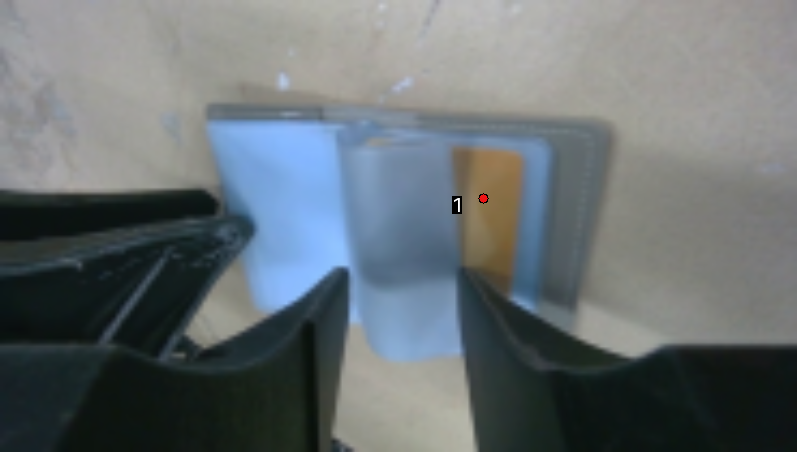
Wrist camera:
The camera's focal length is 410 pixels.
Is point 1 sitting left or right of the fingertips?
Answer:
Right.
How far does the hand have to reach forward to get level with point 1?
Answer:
1.5 centimetres.
